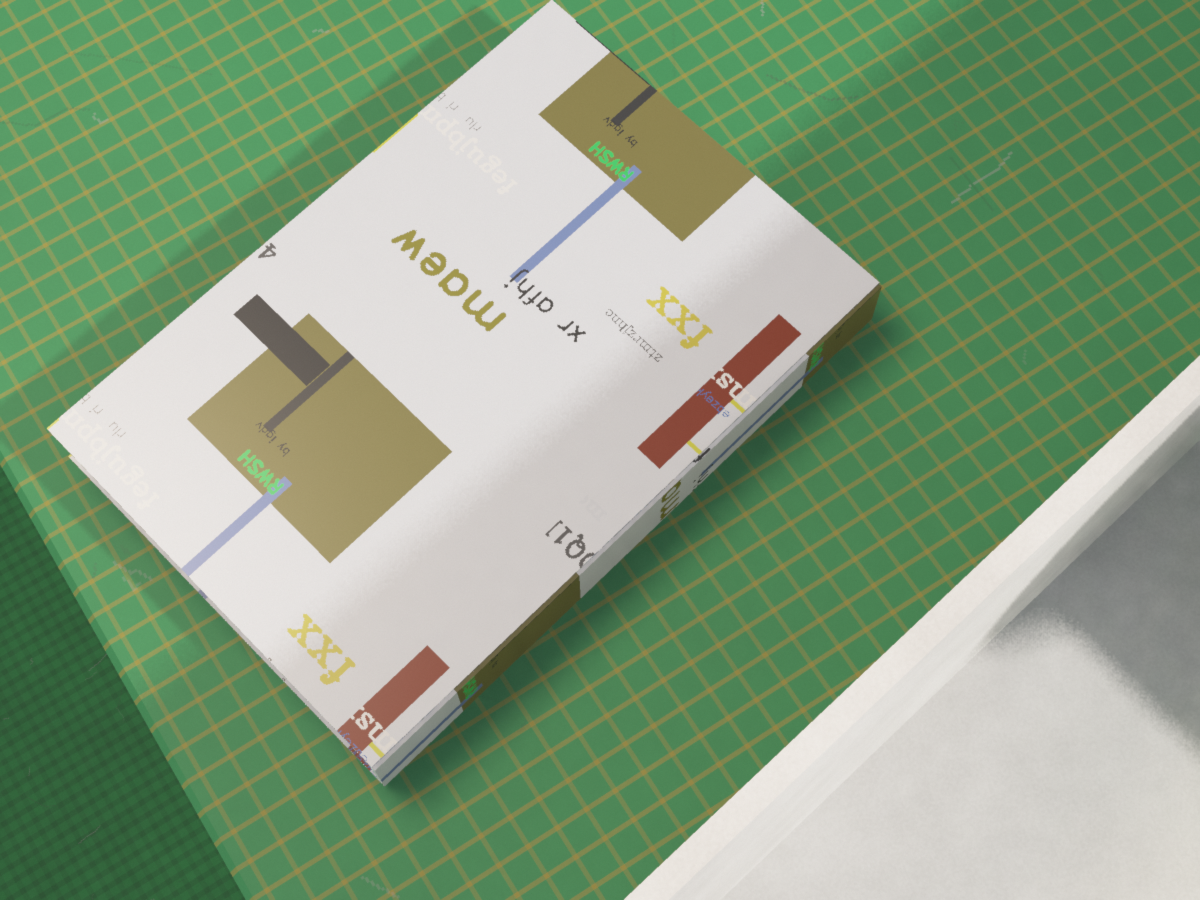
Straight-line distance, the book at pixel column 466, row 383 to the spot at pixel column 868, row 695: 0.166 m.
The depth of the book at pixel column 466, row 383 is 0.486 m.
Relative to the camera, the spot at pixel column 522, row 339 sits at a depth of 0.490 m.
In terms of distance to the camera, between the spot at pixel column 96, row 645 and the spot at pixel column 197, row 95 the larger belongs to the spot at pixel column 96, row 645.
Comparing the spot at pixel column 868, row 695 and the spot at pixel column 193, row 582, the more distant object is the spot at pixel column 193, row 582.
The segment joining the spot at pixel column 630, row 129 and the spot at pixel column 438, row 229 has a length of 0.059 m.
The distance between the camera and the spot at pixel column 630, row 129 comes out to 0.511 m.
From the viewpoint of this photo, the spot at pixel column 438, row 229 is 0.501 m away.
